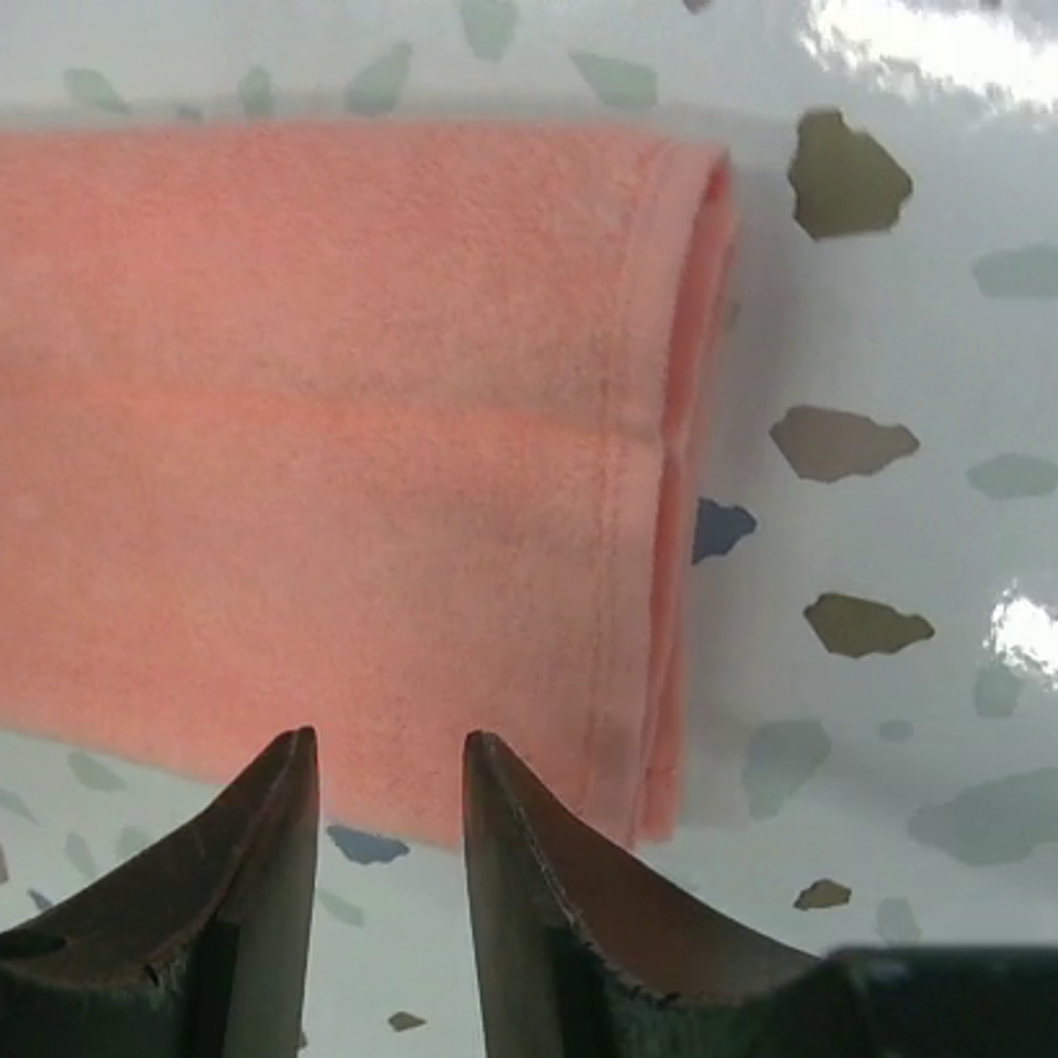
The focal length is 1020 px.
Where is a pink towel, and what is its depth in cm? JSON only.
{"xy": [174, 445], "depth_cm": 18.4}
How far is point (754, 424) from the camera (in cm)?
16.3
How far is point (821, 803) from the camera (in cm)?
18.1
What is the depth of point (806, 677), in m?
0.17
